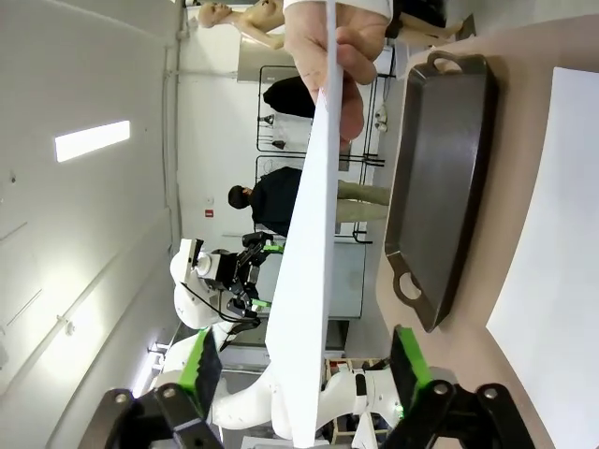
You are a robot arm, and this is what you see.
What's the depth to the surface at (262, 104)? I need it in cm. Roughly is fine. About 371 cm.
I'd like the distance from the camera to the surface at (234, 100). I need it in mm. Its depth is about 3704 mm.
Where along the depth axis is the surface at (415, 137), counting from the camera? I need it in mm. The depth is 597 mm.
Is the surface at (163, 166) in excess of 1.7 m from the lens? Yes
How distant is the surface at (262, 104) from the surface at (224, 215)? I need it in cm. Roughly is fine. About 153 cm, straight-line.
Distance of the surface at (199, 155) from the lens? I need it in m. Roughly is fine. It's about 4.02 m away.
